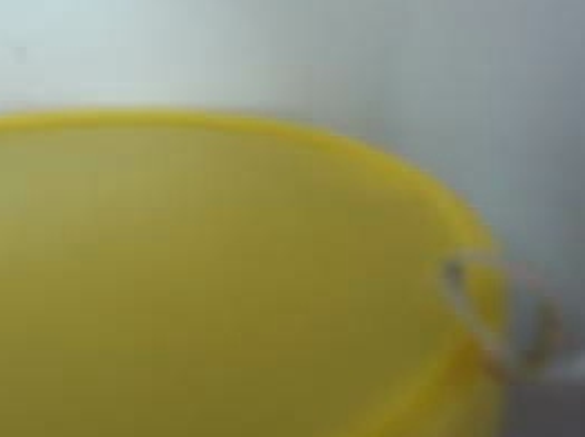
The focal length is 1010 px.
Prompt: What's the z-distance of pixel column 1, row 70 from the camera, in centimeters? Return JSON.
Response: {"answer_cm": 10.9}

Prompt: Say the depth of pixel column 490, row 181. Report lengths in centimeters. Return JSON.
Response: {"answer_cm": 10.5}

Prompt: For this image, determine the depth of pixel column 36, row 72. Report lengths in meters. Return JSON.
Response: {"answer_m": 0.109}

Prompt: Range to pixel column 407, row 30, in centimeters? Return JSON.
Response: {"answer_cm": 10.0}

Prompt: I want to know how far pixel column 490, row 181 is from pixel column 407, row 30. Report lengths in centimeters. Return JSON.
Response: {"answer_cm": 1.8}

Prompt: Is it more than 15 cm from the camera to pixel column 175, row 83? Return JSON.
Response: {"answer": false}

